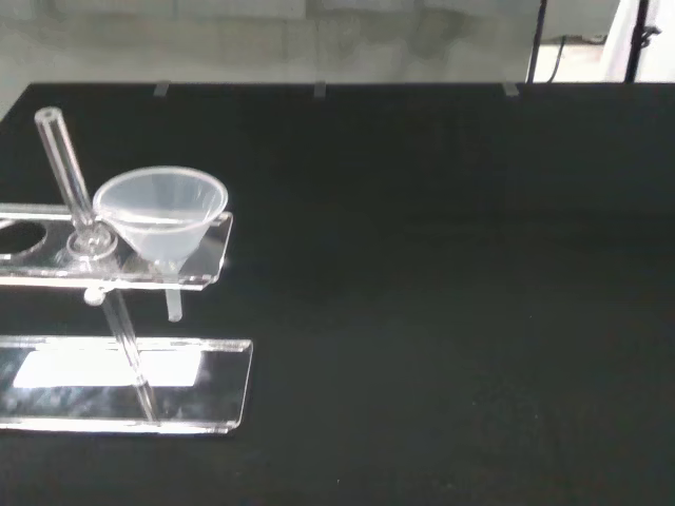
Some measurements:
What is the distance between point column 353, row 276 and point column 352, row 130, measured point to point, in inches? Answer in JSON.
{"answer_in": 11.8}
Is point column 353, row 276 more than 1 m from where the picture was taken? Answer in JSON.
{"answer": false}
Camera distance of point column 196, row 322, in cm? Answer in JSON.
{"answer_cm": 65.2}
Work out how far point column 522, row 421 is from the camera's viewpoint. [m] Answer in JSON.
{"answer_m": 0.567}
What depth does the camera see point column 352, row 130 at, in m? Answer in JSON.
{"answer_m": 0.919}
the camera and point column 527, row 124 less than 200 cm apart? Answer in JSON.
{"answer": true}
